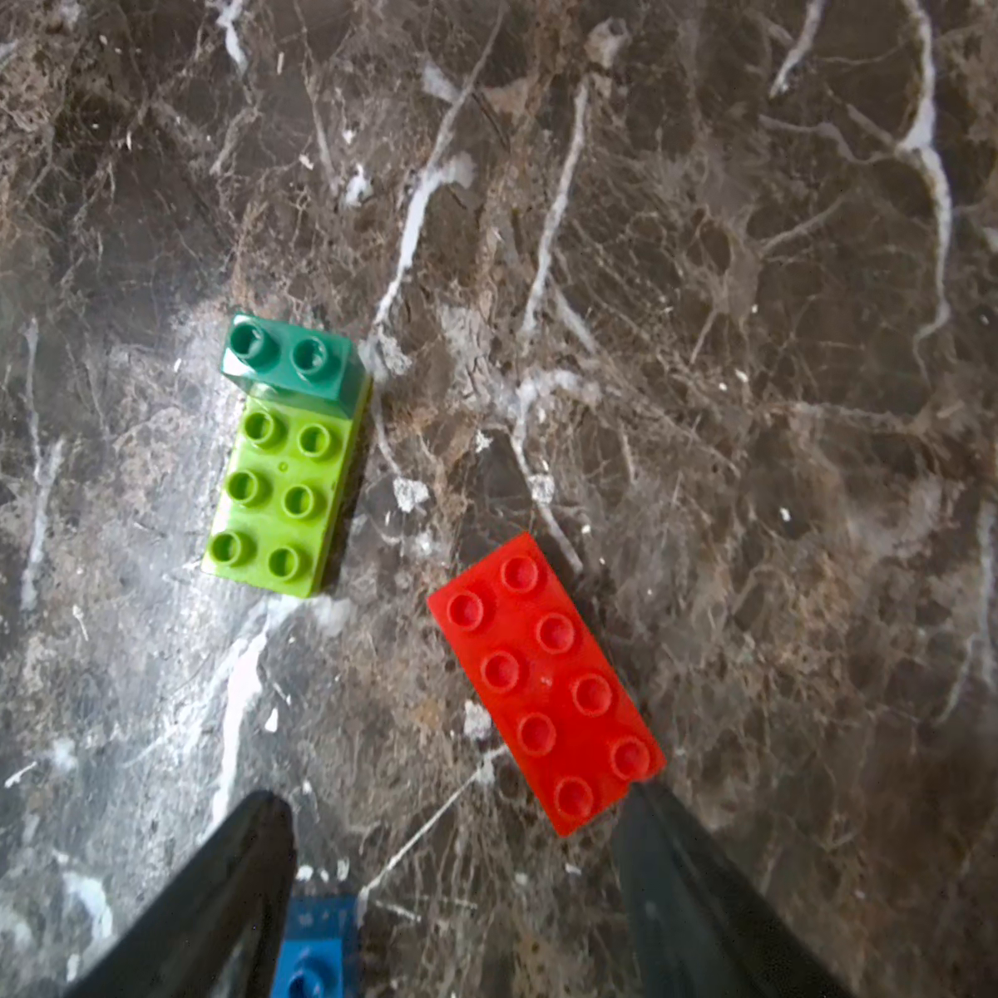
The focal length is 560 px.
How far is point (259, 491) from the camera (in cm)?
15.4
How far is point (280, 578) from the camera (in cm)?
15.0
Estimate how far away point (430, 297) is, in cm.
17.3
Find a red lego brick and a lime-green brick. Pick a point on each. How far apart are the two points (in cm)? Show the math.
Red lego brick: at (550, 691), depth ≈ 14.0 cm
Lime-green brick: at (284, 483), depth ≈ 15.8 cm
Offset in the image plane ≈ 8.7 cm
Depth offset = 15.8 - 14.0 = 1.8 cm
Total distance = sqrt(offset in the image plane^2 + depth offset^2) = sqrt(8.7^2 + 1.8^2) = 8.9 cm
